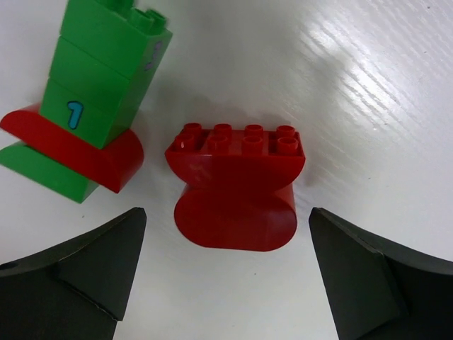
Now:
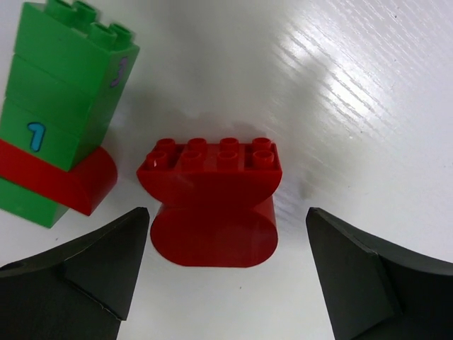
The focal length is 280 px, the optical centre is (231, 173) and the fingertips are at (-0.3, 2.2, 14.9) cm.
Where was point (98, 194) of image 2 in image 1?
[126, 173]
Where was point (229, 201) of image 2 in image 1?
[252, 185]
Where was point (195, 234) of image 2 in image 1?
[217, 216]
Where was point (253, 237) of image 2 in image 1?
[272, 222]
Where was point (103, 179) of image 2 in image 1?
[131, 160]
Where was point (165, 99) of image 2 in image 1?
[193, 86]
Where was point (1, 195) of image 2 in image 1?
[40, 169]
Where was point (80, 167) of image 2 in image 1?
[112, 146]
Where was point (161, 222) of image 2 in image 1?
[185, 202]
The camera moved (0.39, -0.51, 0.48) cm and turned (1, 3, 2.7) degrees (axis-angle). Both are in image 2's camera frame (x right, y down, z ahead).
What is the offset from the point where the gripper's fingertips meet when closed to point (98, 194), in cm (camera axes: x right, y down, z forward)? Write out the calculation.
Same point in image 1: (126, 173)
Lens distortion: small, but there's too little parallax to triangulate reliably
Estimated depth ≈ 13.7 cm
Right of the camera = (x − centre x) × depth / focal length = (98 − 231) × 13.7 / 280 = -6.5 cm
Down from the camera = (y − centre y) × depth / focal length = (194 − 173) × 13.7 / 280 = 1.0 cm
Offset = (right, down, depth) − fingertips = (-6.5, 1.0, 13.7) − (-0.3, 2.2, 14.9) = (-6.2, -1.2, -1.2) cm
Is that point where the fingertips would close? no
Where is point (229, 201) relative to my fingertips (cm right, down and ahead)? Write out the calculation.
Same point in image 1: (252, 185)
Lens distortion: small
Corrected for the turn = (252, 185) rotated by (-1, -3, -2.7) degrees = (238, 189)
Shift in y = 189 − 201 = -12 px
Pixels from centre = 189 − 173 = 16 px
Depth = (focal length × move down − pixels from centre × move ahead) / shift = (280 × (-0.51) − 16 × 0.48) / (-12) = (-142.8 − 7.68) / (-12) = -150.48 / (-12) = 12.5 cm
Right of the camera = (x − centre x) × depth / focal length = (229 − 231) × 12.5 / 280 = -0.1 cm
Down from the camera = (y − centre y) × depth / focal length = (201 − 173) × 12.5 / 280 = 1.2 cm
Offset = (right, down, depth) − fingertips = (-0.1, 1.2, 12.5) − (-0.3, 2.2, 14.9) = (0.2, -1.0, -2.4) cm
Is that point where the fingertips would close? no
